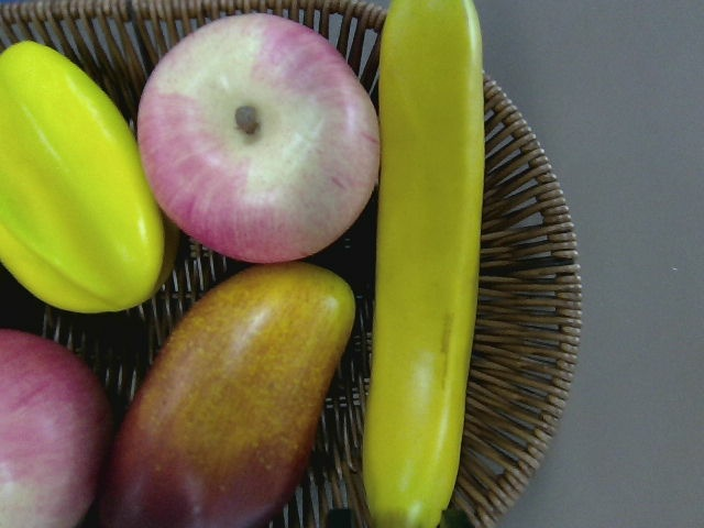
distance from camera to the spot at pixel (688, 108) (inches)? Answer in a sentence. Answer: Relative to the camera, the spot at pixel (688, 108) sits at a depth of 9.4 inches.
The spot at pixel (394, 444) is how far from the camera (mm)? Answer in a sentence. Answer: The camera is separated from the spot at pixel (394, 444) by 167 millimetres.
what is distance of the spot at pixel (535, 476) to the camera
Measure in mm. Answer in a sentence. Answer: Measured from the camera, the spot at pixel (535, 476) is 229 millimetres away.
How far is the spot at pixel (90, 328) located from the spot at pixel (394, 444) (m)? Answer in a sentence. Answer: Measured point to point, the spot at pixel (90, 328) and the spot at pixel (394, 444) are 0.142 metres apart.
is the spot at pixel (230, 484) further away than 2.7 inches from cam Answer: yes
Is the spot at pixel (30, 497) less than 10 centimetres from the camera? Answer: no
